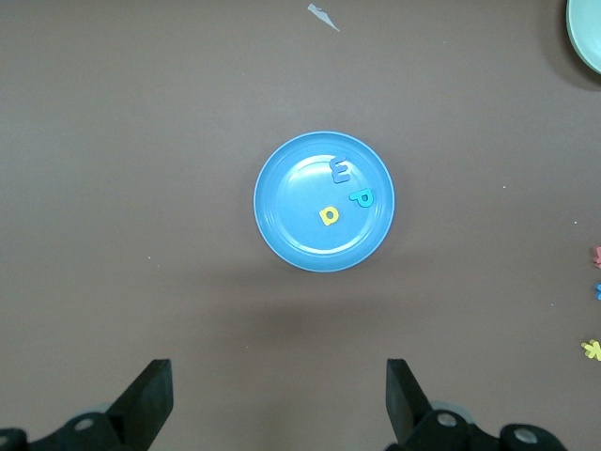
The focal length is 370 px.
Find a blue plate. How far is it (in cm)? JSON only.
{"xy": [324, 190], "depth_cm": 52.7}
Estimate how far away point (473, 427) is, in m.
0.103
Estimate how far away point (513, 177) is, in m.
0.529
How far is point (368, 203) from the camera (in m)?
0.523
